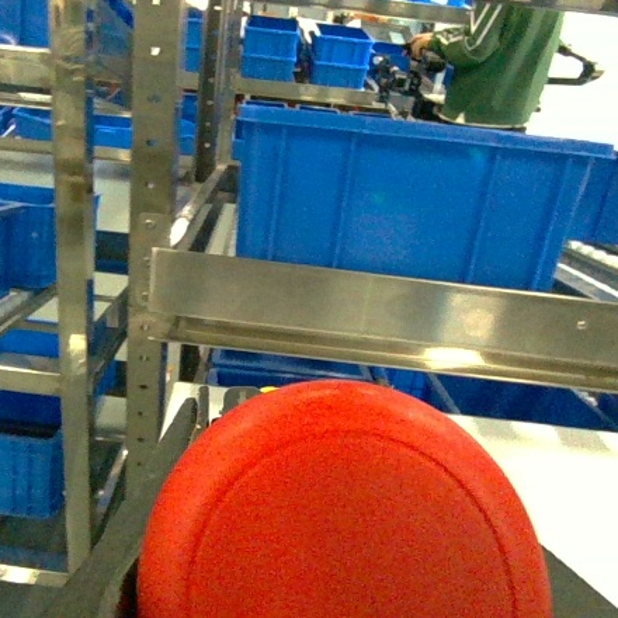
* **the large deep blue plastic bin near (358, 193) measured width:** 15cm
* **the large deep blue plastic bin near (358, 193) actual length:** 32cm
